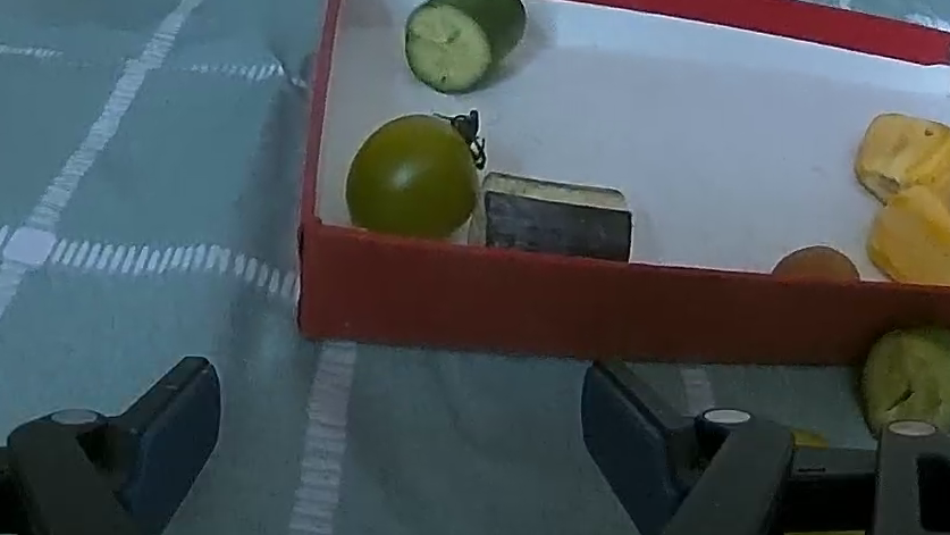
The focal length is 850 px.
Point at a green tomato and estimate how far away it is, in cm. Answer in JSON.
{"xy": [412, 176], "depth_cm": 20.9}
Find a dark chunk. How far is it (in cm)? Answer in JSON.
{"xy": [560, 216], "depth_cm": 19.2}
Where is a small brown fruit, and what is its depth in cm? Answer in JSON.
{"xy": [815, 264], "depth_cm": 20.7}
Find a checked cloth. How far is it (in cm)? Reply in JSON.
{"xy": [49, 142], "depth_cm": 25.1}
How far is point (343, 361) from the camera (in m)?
0.194
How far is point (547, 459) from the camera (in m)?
0.177
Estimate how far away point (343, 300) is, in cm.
19.0
